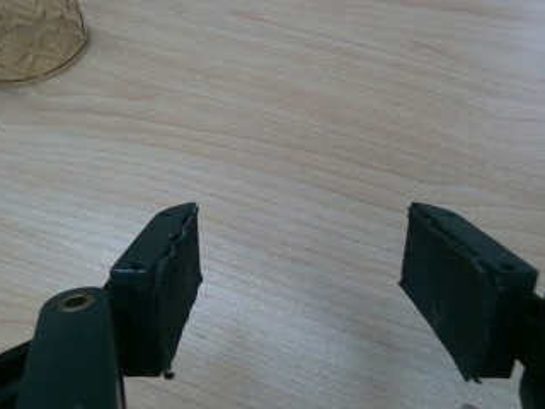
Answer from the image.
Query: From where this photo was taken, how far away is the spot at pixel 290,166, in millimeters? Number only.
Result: 170
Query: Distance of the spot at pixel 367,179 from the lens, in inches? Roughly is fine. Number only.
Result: 6
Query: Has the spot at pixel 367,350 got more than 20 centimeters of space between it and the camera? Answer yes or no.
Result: No.
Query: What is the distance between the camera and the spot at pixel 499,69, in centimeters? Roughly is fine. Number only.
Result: 20
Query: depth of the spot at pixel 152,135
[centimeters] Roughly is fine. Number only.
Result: 19
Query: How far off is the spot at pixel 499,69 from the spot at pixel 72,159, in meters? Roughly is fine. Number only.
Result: 0.23
